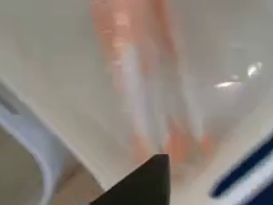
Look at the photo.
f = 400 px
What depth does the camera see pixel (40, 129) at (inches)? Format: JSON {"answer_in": 8.5}
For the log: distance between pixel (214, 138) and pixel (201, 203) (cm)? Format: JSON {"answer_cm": 6.0}
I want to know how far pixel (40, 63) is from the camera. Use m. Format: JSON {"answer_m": 0.247}
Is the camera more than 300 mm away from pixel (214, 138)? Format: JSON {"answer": false}
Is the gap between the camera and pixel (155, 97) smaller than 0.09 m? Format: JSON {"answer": false}
